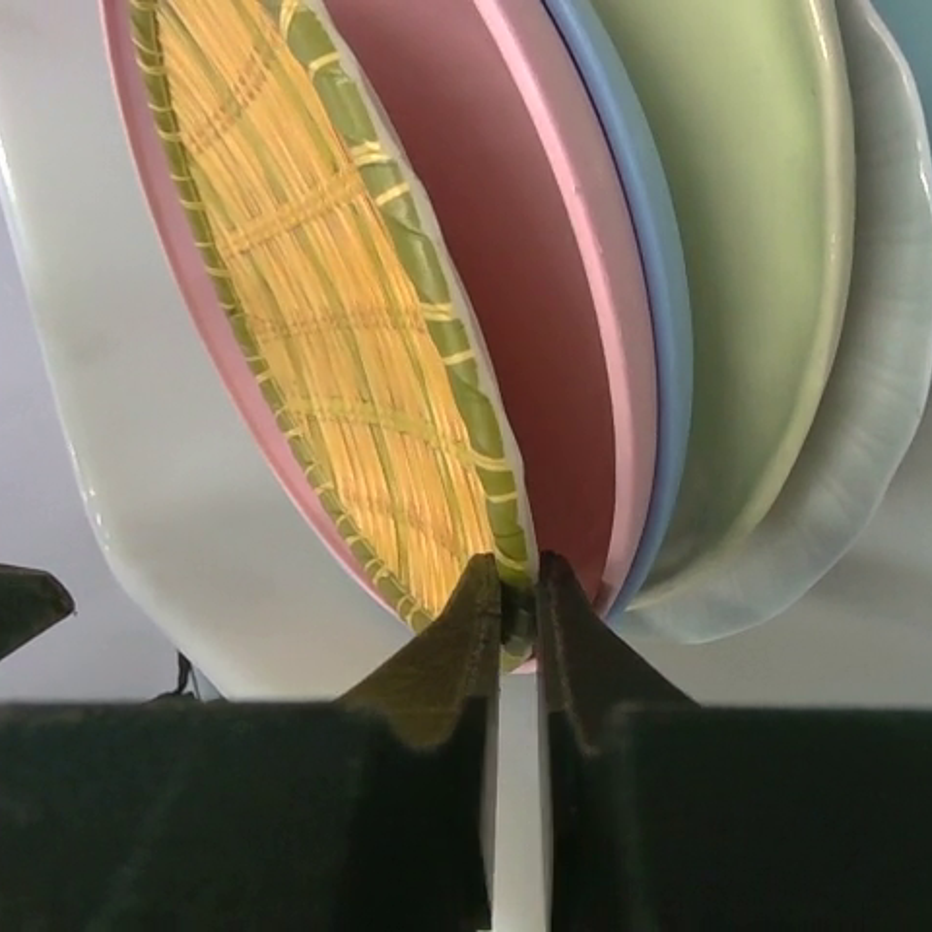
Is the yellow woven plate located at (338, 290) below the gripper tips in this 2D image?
no
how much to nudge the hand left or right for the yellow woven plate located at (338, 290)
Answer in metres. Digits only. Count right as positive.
-0.045
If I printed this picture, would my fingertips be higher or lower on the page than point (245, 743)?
higher
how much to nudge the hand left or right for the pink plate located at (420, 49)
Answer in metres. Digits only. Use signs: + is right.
-0.019
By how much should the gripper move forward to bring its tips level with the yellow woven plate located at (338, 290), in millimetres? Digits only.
71
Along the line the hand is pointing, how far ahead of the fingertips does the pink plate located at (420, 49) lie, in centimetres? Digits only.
6.7
